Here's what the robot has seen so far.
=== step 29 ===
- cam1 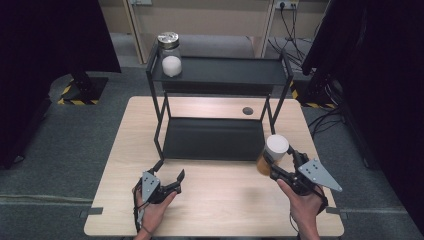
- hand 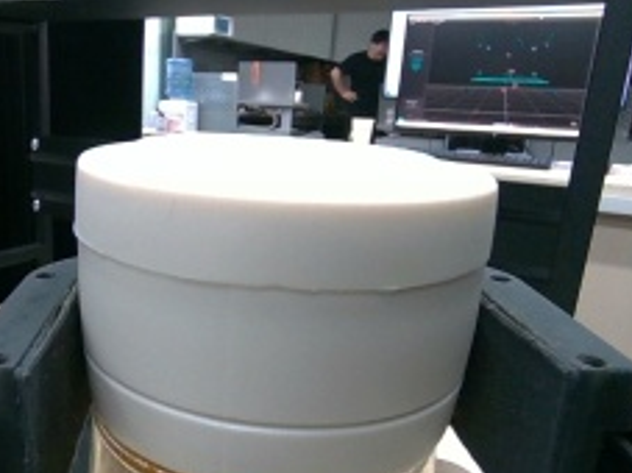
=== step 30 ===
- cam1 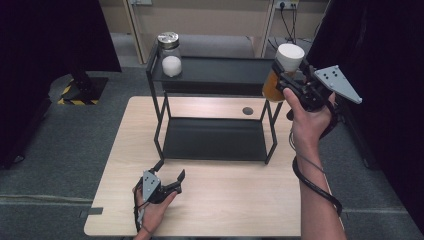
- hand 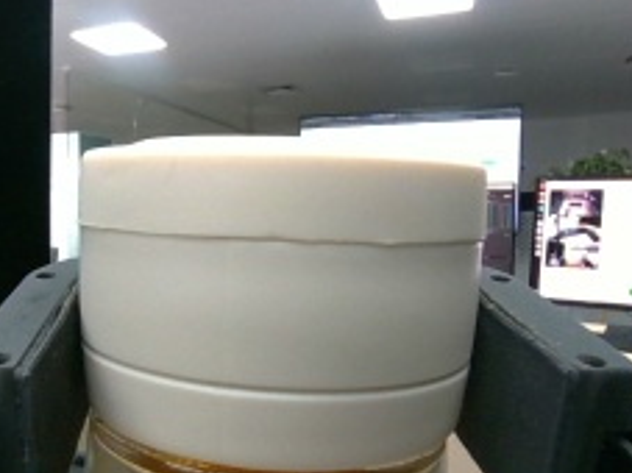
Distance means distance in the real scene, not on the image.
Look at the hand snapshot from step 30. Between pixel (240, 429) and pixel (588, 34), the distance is 5502 millimeters.
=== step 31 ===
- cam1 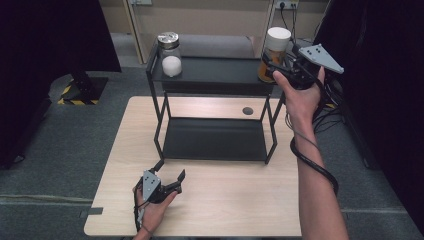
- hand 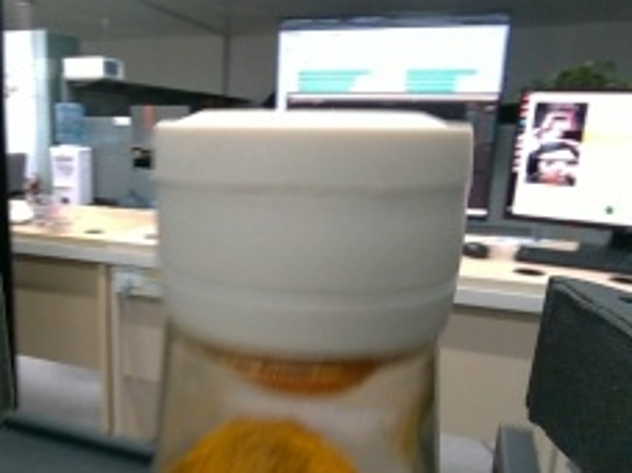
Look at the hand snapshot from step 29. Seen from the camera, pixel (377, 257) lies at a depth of 67 millimeters.
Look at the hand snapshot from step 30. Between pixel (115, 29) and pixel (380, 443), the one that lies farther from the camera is pixel (115, 29).
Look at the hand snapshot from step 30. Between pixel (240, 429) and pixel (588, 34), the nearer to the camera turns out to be pixel (240, 429).
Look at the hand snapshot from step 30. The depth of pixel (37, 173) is 1254 millimeters.
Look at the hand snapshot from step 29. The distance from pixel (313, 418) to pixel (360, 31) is 7461 millimeters.
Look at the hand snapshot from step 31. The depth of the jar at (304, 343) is 70 millimeters.
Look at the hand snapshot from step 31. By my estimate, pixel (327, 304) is 69 millimeters from the camera.
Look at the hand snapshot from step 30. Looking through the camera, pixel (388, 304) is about 71 millimeters away.
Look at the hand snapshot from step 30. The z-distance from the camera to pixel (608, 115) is 6542 millimeters.
